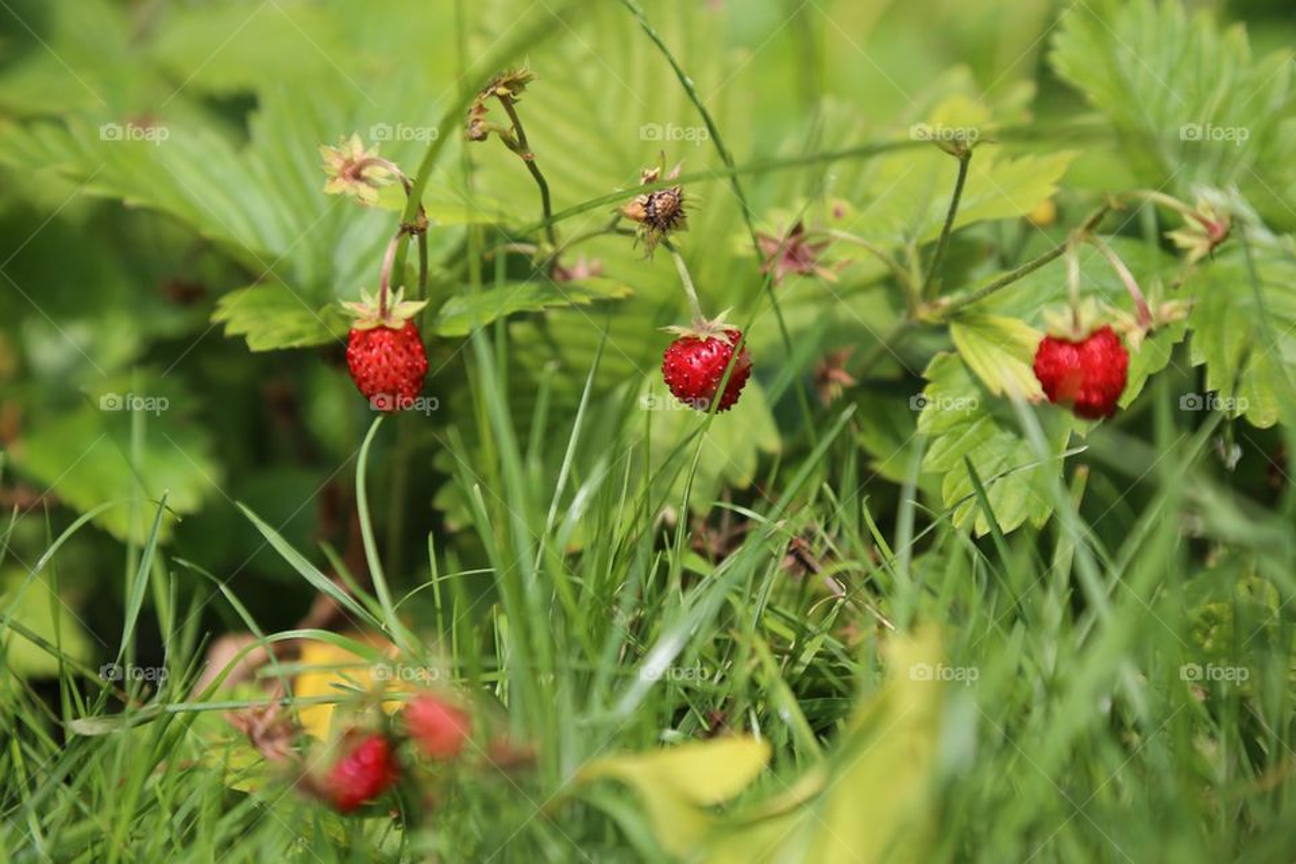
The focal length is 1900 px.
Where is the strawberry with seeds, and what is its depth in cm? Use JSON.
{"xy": [386, 344], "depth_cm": 25.9}
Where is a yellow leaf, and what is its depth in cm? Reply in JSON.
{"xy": [685, 783], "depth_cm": 19.4}
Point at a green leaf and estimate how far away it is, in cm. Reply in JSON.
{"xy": [933, 181], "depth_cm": 29.9}
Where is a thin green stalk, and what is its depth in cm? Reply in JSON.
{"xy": [1026, 266], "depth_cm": 26.6}
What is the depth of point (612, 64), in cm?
33.1
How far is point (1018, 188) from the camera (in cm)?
28.6
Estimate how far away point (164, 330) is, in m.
0.353
